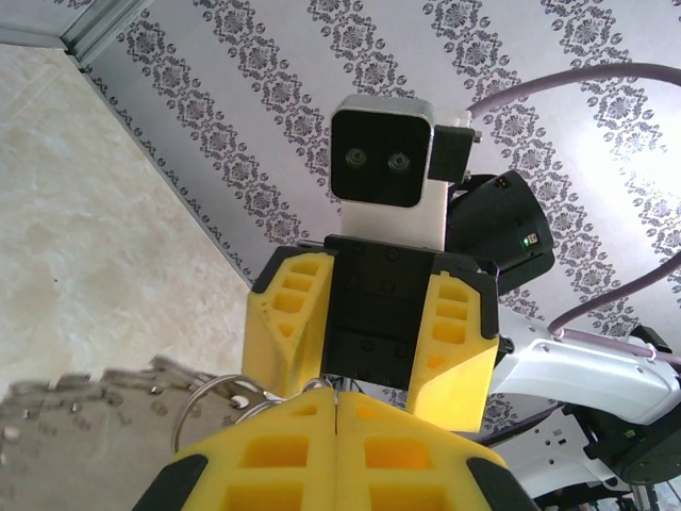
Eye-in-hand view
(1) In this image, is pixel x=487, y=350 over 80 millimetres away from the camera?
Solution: yep
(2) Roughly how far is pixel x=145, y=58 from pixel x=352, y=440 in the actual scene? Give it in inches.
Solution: Estimated: 29.3 inches.
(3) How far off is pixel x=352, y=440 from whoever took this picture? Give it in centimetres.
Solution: Roughly 7.0 centimetres from the viewpoint.
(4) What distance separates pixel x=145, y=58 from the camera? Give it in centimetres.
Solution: It's 65.4 centimetres away.
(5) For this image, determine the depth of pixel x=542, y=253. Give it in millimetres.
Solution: Depth: 258 millimetres.
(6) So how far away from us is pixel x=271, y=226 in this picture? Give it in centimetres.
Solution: Maybe 73.6 centimetres.
